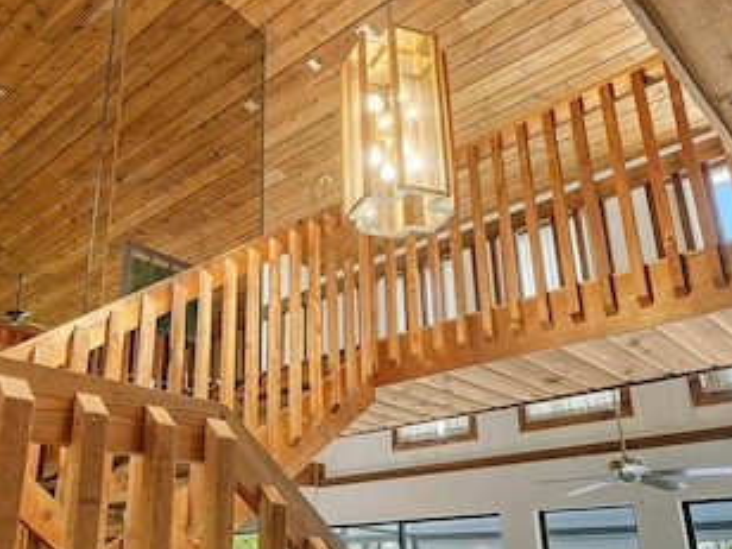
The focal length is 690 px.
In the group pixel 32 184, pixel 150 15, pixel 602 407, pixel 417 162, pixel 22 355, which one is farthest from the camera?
pixel 602 407

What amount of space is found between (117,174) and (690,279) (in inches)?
162

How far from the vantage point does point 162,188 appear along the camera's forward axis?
5698 millimetres

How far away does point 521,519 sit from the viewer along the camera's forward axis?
22.6ft

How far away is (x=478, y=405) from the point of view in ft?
15.4

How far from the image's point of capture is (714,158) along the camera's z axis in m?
3.90

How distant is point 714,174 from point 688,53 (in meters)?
3.04

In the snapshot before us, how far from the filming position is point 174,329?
324cm

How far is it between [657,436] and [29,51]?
596cm

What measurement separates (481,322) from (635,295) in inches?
31.5

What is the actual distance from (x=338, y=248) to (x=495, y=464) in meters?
3.87

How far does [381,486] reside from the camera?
26.5ft

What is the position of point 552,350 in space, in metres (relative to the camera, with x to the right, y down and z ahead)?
(0.96, 0.41, 3.70)

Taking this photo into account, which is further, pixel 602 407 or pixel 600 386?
pixel 602 407

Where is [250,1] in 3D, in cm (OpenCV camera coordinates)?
(-69, -158, 410)

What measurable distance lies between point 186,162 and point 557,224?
2.96 meters

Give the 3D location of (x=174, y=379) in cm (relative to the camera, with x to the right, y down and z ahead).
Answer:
(-92, 50, 322)

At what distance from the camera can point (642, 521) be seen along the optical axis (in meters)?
6.24

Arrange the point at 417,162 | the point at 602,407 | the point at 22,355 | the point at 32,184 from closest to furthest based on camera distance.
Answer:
the point at 417,162 → the point at 22,355 → the point at 32,184 → the point at 602,407

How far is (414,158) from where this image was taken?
269 cm

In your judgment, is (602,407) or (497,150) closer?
(497,150)

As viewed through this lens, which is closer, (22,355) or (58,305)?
(22,355)

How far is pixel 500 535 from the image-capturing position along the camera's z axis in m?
7.03
